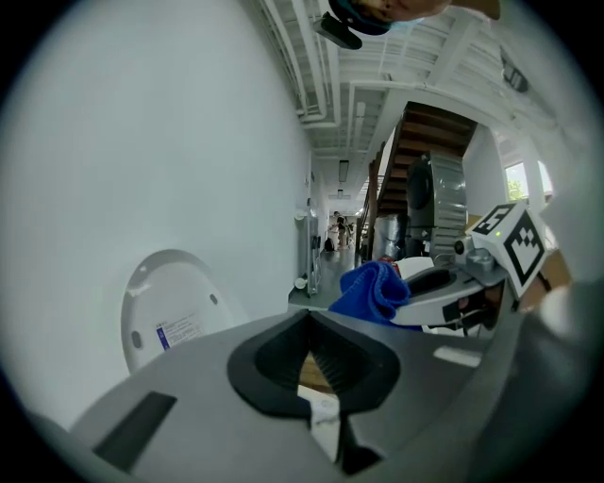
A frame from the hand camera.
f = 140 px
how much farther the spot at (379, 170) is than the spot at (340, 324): 2.80 m
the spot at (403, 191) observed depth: 2.48 m
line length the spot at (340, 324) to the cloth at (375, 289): 0.07 m
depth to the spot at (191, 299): 0.35 m
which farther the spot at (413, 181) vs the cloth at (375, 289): the spot at (413, 181)
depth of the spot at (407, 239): 1.72 m
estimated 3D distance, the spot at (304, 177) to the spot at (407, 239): 1.71 m
